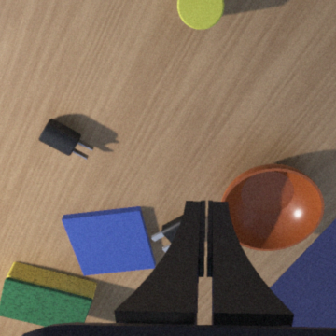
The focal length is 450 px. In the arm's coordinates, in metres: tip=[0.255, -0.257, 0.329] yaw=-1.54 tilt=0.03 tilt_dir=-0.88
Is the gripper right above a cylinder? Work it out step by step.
Cylinder: at (200, 12)
Spot straight below the gripper: (204, 18)
Error right in the picture ~ -0.003 m
Error up in the picture ~ 0.005 m
Picture right, in the arm's axes = (cos(yaw), sin(yaw)) = (cos(-1.54), sin(-1.54)) = (0.031, -1.000)
Picture up, in the arm's axes = (-sin(yaw), cos(yaw)) = (1.000, 0.031)
Move = error right * picture right + error up * picture up = -0.003 * (0.031, -1.000) + 0.005 * (1.000, 0.031) = (0.005, 0.003) m
Target = tip + move = (0.255, -0.257) + (0.005, 0.003) = (0.260, -0.254) m
Length of the move = sqrt(0.005**2 + 0.003**2) = 0.006 m
Lined up (within 0.02 m)? 0.006 < 0.02, so yes
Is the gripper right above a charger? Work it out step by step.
Charger: at (63, 138)
Spot straight below the gripper: (204, 18)
Error right in the picture ~ -0.139 m
Error up in the picture ~ -0.121 m
Picture right, in the arm's axes = (cos(yaw), sin(yaw)) = (cos(-1.54), sin(-1.54)) = (0.031, -1.000)
Picture up, in the arm's axes = (-sin(yaw), cos(yaw)) = (1.000, 0.031)
Move = error right * picture right + error up * picture up = -0.139 * (0.031, -1.000) + (-0.121) * (1.000, 0.031) = (-0.125, 0.135) m
Target = tip + move = (0.255, -0.257) + (-0.125, 0.135) = (0.130, -0.122) m
Length of the move = sqrt((-0.125)**2 + 0.135**2) = 0.184 m
Lined up (within 0.02 m)? 0.184 >= 0.02, so no
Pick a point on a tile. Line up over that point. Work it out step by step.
Tile: at (110, 240)
Spot straight below the gripper: (204, 18)
Error right in the picture ~ -0.109 m
Error up in the picture ~ -0.268 m
Picture right, in the arm's axes = (cos(yaw), sin(yaw)) = (cos(-1.54), sin(-1.54)) = (0.031, -1.000)
Picture up, in the arm's axes = (-sin(yaw), cos(yaw)) = (1.000, 0.031)
Move = error right * picture right + error up * picture up = -0.109 * (0.031, -1.000) + (-0.268) * (1.000, 0.031) = (-0.271, 0.101) m
Target = tip + move = (0.255, -0.257) + (-0.271, 0.101) = (-0.016, -0.156) m
Length of the move = sqrt((-0.271)**2 + 0.101**2) = 0.289 m
Lined up already (within 0.02 m)? 0.289 >= 0.02, so no
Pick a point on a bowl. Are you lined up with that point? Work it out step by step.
Bowl: at (273, 206)
Spot straight below the gripper: (204, 18)
Error right in the picture ~ 0.083 m
Error up in the picture ~ -0.220 m
Picture right, in the arm's axes = (cos(yaw), sin(yaw)) = (cos(-1.54), sin(-1.54)) = (0.031, -1.000)
Picture up, in the arm's axes = (-sin(yaw), cos(yaw)) = (1.000, 0.031)
Move = error right * picture right + error up * picture up = 0.083 * (0.031, -1.000) + (-0.220) * (1.000, 0.031) = (-0.217, -0.090) m
Target = tip + move = (0.255, -0.257) + (-0.217, -0.090) = (0.038, -0.347) m
Length of the move = sqrt((-0.217)**2 + (-0.090)**2) = 0.235 m
Lined up (within 0.02 m)? 0.235 >= 0.02, so no
